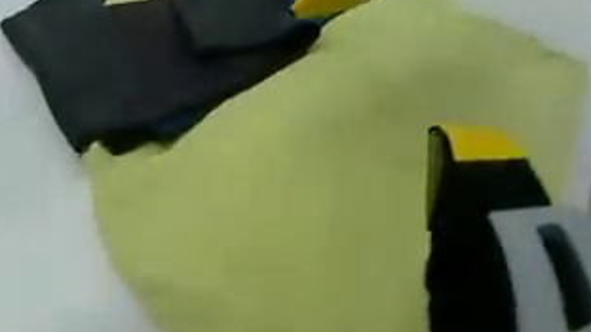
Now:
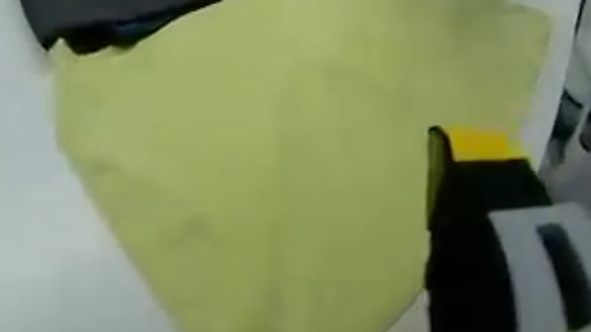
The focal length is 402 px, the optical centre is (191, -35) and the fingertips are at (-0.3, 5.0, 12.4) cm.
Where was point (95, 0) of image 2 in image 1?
[127, 92]
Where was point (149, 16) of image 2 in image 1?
[185, 109]
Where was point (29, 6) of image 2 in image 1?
[54, 100]
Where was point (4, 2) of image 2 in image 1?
[25, 92]
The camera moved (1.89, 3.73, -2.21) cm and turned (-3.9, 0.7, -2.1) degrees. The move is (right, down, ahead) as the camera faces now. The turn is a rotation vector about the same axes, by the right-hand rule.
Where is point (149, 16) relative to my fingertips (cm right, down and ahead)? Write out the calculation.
In image 1: (185, 109)
Lens distortion: too large to triangulate
Estimated depth ≈ 26.3 cm
Right of the camera = (x - centre x) · depth / focal length = (149 - 191) · 26.3 / 402 = -2.7 cm
Down from the camera = (y - centre y) · depth / focal length = (16 - (-35)) · 26.3 / 402 = 3.3 cm
From the fingertips = (right, down, depth) - fingertips = (-2.7, 3.3, 26.3) - (-0.3, 5.0, 12.4) = (-2.4, -1.7, 13.9) cm
Between the fingers? no
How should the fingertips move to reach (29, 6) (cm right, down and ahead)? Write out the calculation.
In image 1: (54, 100)
Lens distortion: too large to triangulate
Estimated depth ≈ 25.7 cm
Right of the camera ≈ -11.1 cm
Down from the camera ≈ 2.8 cm
From the fingertips = (right, down, depth) - fingertips = (-11.1, 2.8, 25.7) - (-0.3, 5.0, 12.4) = (-10.8, -2.2, 13.3) cm
Between the fingers? no
